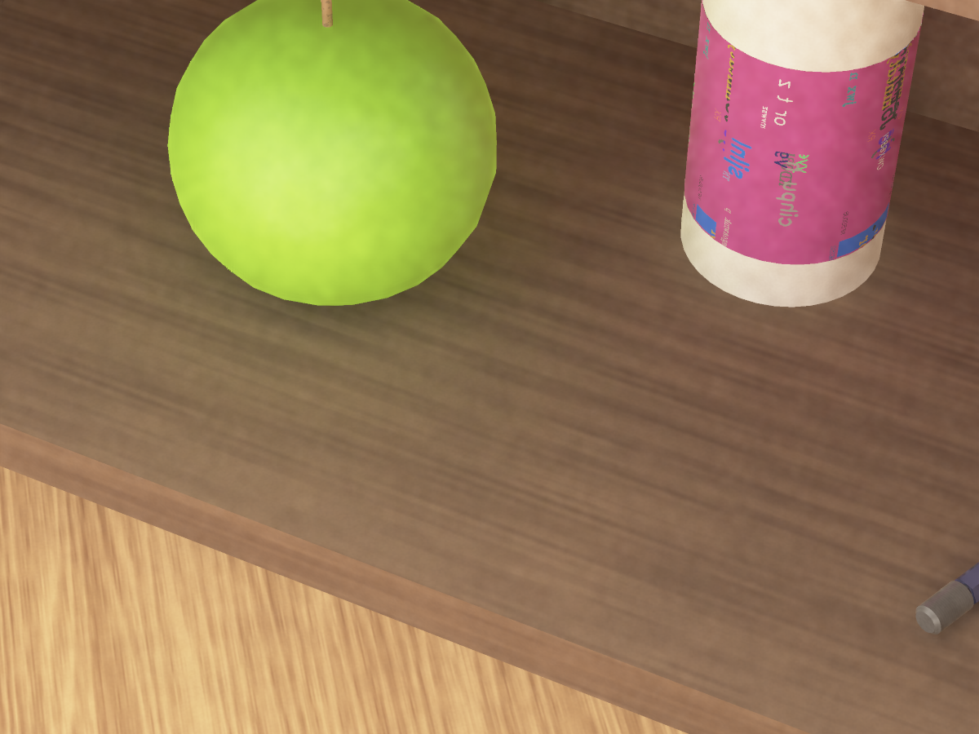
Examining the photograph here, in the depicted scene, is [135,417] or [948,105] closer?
[135,417]

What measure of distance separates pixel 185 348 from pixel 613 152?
0.440 ft

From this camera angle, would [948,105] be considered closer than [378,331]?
No

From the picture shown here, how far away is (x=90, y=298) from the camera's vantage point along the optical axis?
1.970 ft

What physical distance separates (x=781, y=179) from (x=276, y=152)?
12.3cm

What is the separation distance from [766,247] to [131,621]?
0.595ft

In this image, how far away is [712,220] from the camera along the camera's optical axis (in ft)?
1.945

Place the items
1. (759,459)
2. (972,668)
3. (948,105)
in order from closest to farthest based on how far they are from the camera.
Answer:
(972,668)
(759,459)
(948,105)

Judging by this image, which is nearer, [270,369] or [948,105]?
[270,369]

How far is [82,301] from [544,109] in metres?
0.142

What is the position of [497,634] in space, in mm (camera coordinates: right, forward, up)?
(2, 537, -61)

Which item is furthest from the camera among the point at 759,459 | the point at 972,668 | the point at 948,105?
the point at 948,105

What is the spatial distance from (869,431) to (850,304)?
0.044 m

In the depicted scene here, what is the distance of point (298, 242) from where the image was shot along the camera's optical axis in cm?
55.5

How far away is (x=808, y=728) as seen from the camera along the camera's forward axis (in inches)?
20.08

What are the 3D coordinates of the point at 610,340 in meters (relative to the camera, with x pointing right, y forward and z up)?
(0.031, 0.592, 0.007)

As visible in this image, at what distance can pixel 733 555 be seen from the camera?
54.4cm

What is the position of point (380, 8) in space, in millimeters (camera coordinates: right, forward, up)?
(-26, 566, 87)

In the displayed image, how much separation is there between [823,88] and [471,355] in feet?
0.363

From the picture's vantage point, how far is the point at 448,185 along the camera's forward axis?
560 mm

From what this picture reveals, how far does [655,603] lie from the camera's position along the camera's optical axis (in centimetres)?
53.4

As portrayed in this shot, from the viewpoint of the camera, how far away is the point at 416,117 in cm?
55.2

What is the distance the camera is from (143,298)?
601 millimetres
